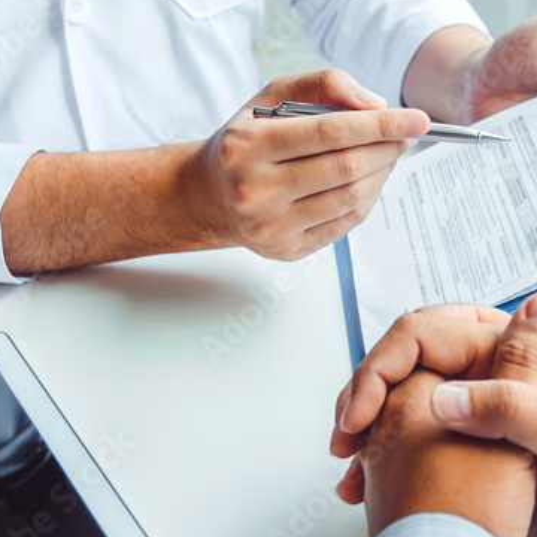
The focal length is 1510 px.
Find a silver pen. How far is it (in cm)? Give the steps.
Position in the image: (433, 132)
Endpoints: (257, 108), (513, 140)
Span in pixels = √((513 − 257)² + (140 − 108)²) = 258 px
Real span ≈ 13.5 cm
Depth = focal length × real span / span in pixels = 1510 × 13.5 / 258 = 79.0 cm
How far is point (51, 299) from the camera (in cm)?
79.4
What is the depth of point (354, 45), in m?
1.075
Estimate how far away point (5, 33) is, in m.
0.948
